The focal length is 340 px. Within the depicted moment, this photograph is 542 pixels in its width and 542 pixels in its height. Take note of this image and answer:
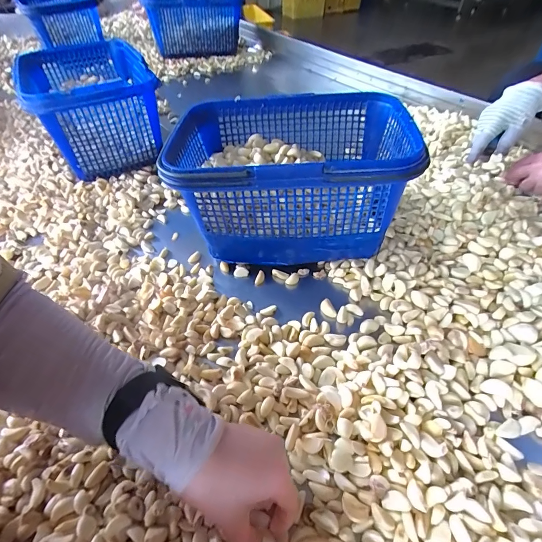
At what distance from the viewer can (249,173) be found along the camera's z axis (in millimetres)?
403

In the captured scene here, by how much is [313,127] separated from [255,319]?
1.136 ft

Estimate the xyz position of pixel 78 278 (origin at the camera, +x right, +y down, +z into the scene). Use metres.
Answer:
(-0.297, 0.011, 0.531)

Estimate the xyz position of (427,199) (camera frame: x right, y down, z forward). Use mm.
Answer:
(266, -123, 586)

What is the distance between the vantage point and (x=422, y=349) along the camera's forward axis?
40.7cm

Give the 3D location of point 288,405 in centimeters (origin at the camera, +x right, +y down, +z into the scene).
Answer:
(1.9, 14.9, 38.0)

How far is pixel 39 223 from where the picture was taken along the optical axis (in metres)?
0.624

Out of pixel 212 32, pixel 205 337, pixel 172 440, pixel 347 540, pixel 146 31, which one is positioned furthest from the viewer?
pixel 146 31

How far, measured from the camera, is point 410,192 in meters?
0.601

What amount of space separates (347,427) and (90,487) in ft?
0.845

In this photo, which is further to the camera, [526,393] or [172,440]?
[526,393]

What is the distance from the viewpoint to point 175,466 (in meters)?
0.258

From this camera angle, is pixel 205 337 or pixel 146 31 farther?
pixel 146 31

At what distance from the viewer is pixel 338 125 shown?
584 millimetres

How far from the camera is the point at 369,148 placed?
1.925 feet

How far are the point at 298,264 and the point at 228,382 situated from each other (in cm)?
20.8

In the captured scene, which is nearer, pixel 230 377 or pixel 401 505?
pixel 401 505

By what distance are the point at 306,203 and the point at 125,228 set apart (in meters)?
0.352

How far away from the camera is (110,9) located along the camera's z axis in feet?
5.744

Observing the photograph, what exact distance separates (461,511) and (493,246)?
1.161 feet

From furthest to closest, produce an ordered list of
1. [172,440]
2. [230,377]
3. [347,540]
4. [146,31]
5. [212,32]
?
1. [146,31]
2. [212,32]
3. [230,377]
4. [347,540]
5. [172,440]

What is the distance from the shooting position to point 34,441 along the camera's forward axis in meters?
0.352

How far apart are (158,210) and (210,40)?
2.912 feet
